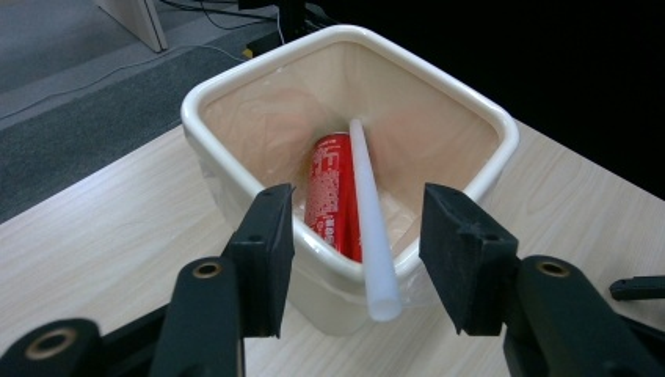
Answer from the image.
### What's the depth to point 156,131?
1221 millimetres

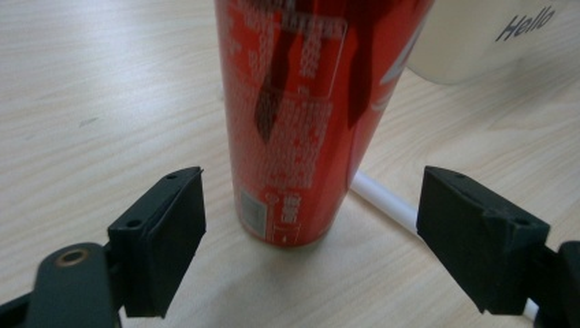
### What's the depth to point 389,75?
80 millimetres

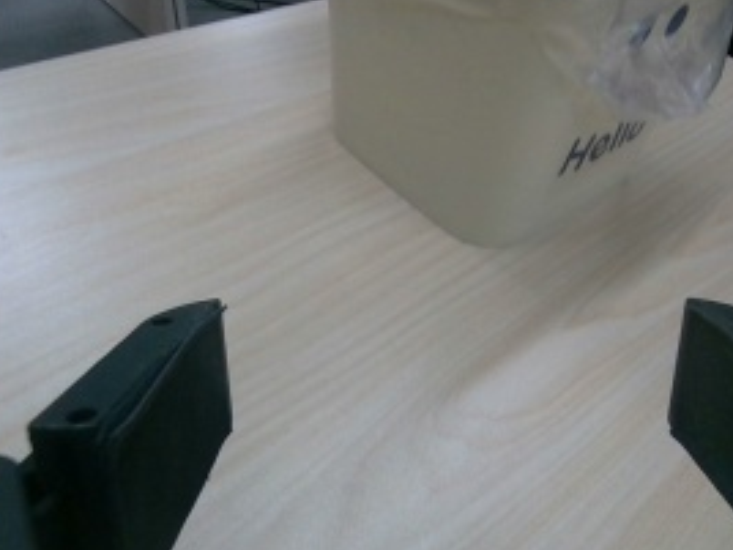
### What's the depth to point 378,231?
298 millimetres

